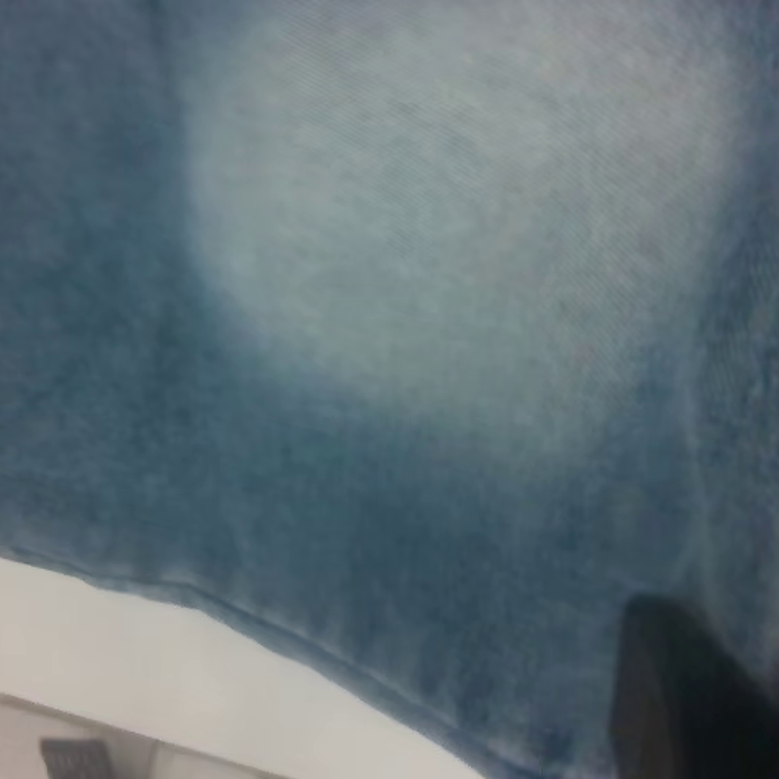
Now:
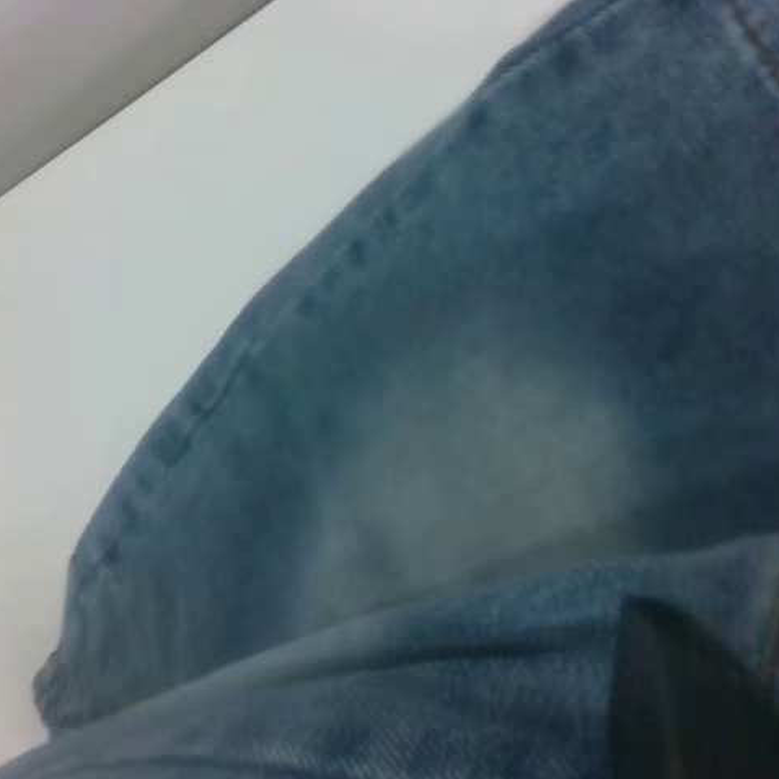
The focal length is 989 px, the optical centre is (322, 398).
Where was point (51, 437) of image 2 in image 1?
out of view
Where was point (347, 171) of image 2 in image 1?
out of view
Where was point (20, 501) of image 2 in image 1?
out of view
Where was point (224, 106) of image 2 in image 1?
out of view
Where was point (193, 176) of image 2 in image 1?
out of view
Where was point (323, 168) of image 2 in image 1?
out of view
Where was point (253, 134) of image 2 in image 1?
out of view
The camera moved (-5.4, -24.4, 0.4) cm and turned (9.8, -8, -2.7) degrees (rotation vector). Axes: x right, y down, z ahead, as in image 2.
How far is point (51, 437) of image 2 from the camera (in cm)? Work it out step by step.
Match in image 1: out of view, so can't triangulate
Depth ≈ 52.9 cm
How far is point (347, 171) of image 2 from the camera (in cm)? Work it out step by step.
Match in image 1: out of view, so can't triangulate
Depth ≈ 34.0 cm
